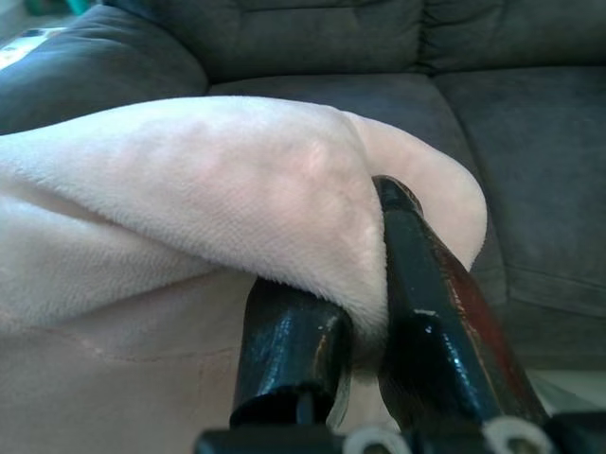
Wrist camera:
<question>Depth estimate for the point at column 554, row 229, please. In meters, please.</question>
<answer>About 0.499 meters.</answer>
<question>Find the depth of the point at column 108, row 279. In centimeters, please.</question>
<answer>About 7.0 centimeters.</answer>
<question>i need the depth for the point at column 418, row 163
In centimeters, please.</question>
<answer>About 10.9 centimeters.</answer>
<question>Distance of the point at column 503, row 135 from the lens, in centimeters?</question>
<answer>About 61.8 centimeters.</answer>
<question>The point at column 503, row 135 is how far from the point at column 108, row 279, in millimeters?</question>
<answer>About 677 millimeters.</answer>
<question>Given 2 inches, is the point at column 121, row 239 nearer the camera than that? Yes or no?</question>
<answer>No.</answer>
